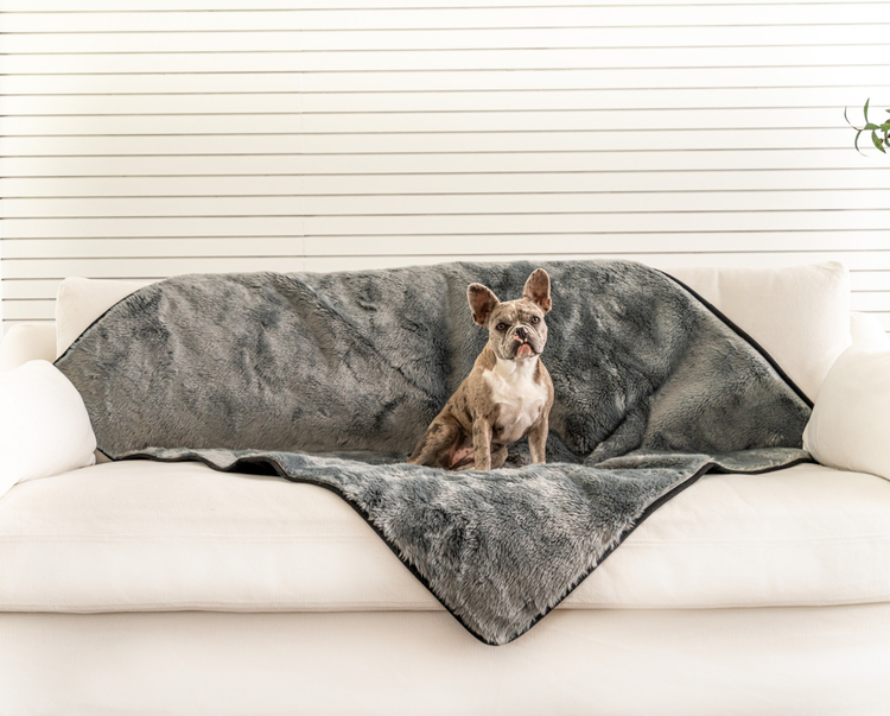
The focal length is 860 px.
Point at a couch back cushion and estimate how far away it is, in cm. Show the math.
Pixel: (744, 297)
Opposite edges: (56, 303), (845, 315)
Size in the image = √((845 - 56)² + (315 - 303)²) = 789 px
Actual size ≈ 186.5 cm
Distance from the camera = focal length · actual size / size in the image = 860 · 186.5 / 789 = 203.3 cm
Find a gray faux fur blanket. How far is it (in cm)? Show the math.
Pixel: (400, 374)
Opposite edges: (62, 368), (803, 457)
Size in the image = √((803 - 62)² + (457 - 368)²) = 746 px
Actual size ≈ 172.6 cm
Distance from the camera = focal length · actual size / size in the image = 860 · 172.6 / 746 = 199.0 cm
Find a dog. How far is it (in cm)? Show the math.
Pixel: (496, 385)
Opposite edges: (465, 468), (541, 268)
Size in the image = √((541 - 465)² + (468 - 268)²) = 214 px
Actual size ≈ 45.2 cm
Distance from the camera = focal length · actual size / size in the image = 860 · 45.2 / 214 = 181.6 cm
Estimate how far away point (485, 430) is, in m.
1.785
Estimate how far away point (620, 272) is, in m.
2.107
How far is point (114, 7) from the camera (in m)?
2.787
